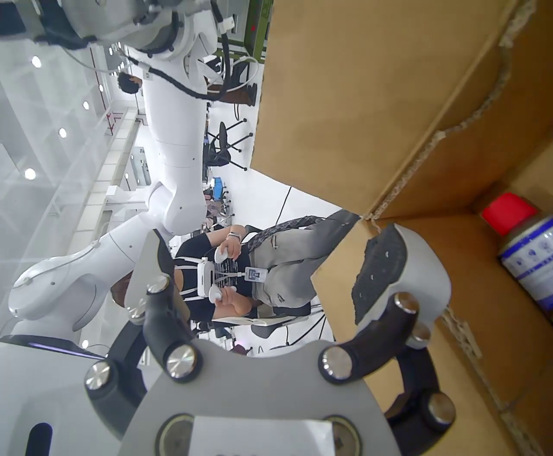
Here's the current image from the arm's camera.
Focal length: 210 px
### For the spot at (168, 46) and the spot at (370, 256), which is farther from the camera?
spot at (168, 46)

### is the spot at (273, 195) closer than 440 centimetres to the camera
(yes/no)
Yes

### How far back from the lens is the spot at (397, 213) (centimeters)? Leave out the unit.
17.4

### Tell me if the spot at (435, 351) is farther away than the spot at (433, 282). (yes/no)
Yes

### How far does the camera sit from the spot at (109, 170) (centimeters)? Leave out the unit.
503.3

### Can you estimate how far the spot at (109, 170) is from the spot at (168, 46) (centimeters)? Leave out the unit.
632.3

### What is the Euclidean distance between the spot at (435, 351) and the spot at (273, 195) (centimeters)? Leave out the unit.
225.3

